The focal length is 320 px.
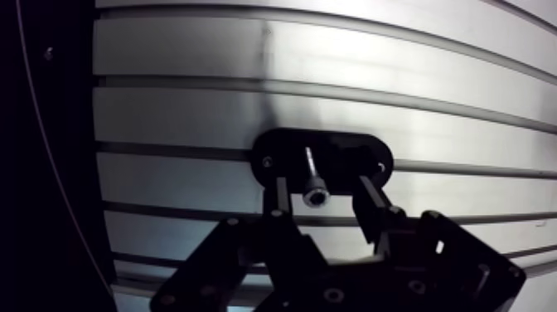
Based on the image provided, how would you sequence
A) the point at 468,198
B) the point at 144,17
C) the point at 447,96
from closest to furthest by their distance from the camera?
the point at 144,17 → the point at 447,96 → the point at 468,198

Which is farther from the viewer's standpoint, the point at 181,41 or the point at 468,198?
the point at 468,198

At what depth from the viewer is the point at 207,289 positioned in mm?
94

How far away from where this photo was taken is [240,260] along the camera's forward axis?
0.12 meters

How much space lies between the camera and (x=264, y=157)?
214mm

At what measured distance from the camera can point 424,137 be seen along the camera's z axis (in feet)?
0.74

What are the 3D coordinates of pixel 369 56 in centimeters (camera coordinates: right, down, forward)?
(7.2, -7.2, 20.6)

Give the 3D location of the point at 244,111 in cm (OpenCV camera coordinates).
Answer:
(-1.5, -3.3, 21.6)

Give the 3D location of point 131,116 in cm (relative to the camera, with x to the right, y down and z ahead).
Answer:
(-9.7, -3.1, 21.3)

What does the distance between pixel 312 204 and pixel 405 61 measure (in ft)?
0.41

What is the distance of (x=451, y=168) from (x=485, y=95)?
7.0 centimetres

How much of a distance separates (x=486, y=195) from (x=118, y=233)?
0.33m

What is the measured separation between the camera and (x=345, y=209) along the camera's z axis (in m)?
0.24

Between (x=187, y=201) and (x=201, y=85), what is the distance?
3.40 inches

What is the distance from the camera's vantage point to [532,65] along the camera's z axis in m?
0.21

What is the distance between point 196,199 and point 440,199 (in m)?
0.20

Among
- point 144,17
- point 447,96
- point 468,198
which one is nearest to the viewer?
point 144,17

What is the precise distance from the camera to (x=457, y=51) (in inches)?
8.22

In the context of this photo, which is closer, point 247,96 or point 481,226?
point 247,96

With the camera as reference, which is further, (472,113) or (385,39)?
(472,113)

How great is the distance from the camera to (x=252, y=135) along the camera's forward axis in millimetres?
221

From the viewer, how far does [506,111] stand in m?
0.22

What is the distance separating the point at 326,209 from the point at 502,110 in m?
0.18
